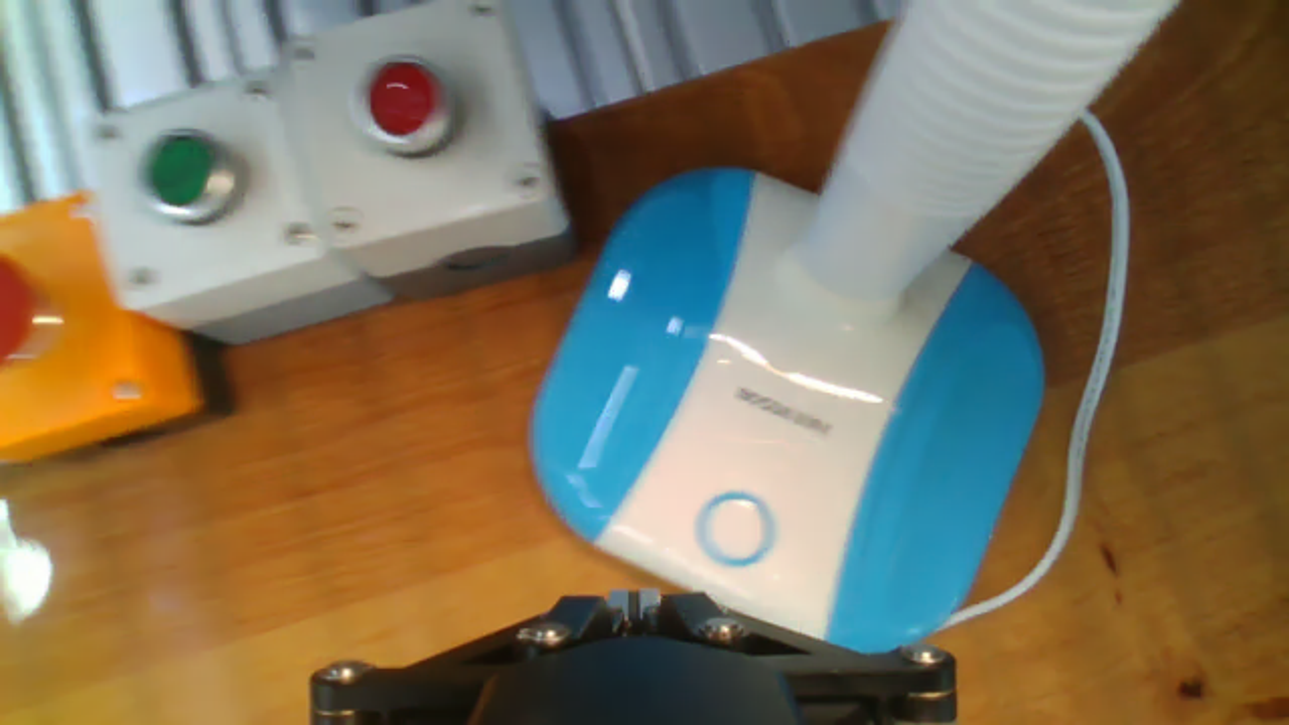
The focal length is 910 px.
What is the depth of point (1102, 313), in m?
0.413
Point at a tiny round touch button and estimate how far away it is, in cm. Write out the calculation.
Position in the image: (736, 524)
Opposite edges: (697, 528), (774, 528)
Span in the image = 774 − 697 = 77 px
Actual span ≈ 3.0 cm
Depth = focal length × actual span / span in the image = 910 × 3.0 / 77 = 35.5 cm
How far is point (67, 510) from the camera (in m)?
0.409
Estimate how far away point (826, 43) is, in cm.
43.0
